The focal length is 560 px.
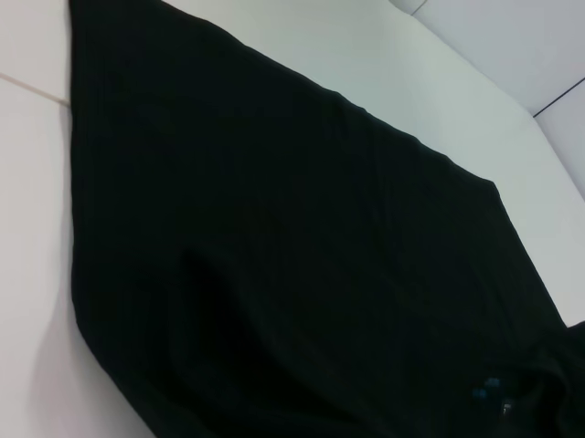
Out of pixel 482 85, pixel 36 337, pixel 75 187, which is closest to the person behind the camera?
pixel 36 337

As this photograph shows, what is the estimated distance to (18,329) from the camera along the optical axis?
21.0 centimetres

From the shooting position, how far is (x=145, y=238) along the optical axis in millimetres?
271

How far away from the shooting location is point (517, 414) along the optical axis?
41.2 centimetres

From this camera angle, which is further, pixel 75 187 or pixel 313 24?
pixel 313 24

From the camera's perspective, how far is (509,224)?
63.6 centimetres

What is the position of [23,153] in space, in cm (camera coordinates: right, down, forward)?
(-12.0, -3.1, 25.7)

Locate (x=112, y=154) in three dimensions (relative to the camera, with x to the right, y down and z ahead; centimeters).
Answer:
(-9.0, -3.5, 29.0)

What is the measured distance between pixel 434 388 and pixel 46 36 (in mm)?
315

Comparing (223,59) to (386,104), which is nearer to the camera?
(223,59)

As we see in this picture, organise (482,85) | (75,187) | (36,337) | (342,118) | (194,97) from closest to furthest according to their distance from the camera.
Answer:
(36,337) → (75,187) → (194,97) → (342,118) → (482,85)

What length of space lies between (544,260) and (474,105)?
0.301 m

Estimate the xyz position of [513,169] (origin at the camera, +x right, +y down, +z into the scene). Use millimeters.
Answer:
(325, -76, 804)

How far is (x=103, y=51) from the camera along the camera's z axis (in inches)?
13.13

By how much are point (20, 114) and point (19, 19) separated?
71mm

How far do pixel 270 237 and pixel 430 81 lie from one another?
1.734ft

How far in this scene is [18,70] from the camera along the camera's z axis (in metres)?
0.283

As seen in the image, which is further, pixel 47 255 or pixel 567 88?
pixel 567 88

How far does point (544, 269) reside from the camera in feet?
2.131

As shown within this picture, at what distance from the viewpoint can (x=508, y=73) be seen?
1.036 metres

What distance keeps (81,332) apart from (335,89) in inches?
14.90

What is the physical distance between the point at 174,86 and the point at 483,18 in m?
0.748

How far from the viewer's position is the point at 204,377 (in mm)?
246
